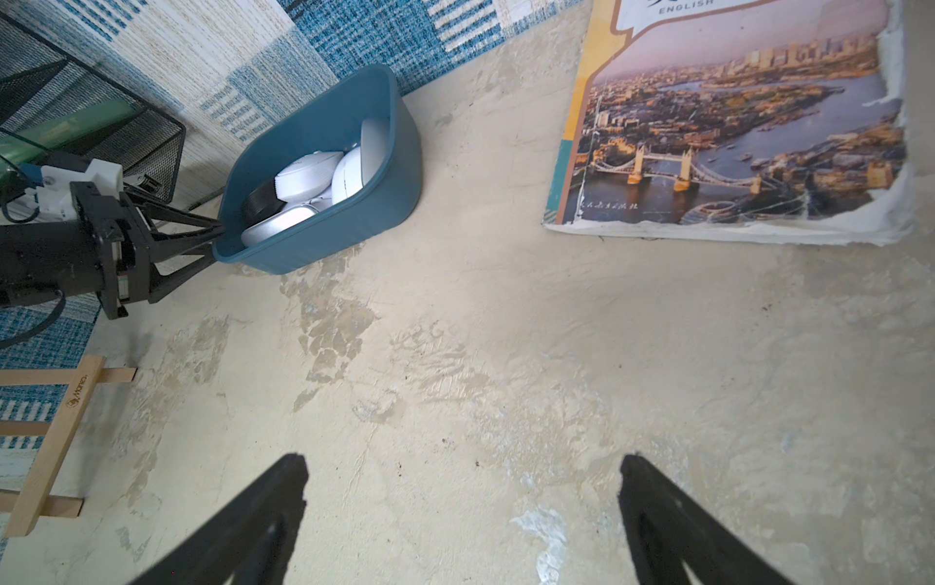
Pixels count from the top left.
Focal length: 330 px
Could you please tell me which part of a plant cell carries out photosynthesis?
The chloroplast
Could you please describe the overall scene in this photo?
A pale, worn tabletop holds a blue bin with several rounded white and dark items in it, and a book with a city river and bridge on its cover. A black robotic gripper reaches in from the left near the bin, close to a wooden rack and a black mesh container. Two blurry dark gripper fingers show at the bottom edge, and a blue and white patterned fabric lies behind the table.
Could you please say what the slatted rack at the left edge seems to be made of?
Light-coloured wood
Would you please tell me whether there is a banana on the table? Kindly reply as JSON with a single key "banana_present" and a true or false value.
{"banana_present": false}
distance gripper fingertips→the teal storage box near <354, 223>? Give it in cm.
Approx. 27.7 cm.
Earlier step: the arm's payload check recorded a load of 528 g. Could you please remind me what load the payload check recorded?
The payload check recorded a load of 528 g.
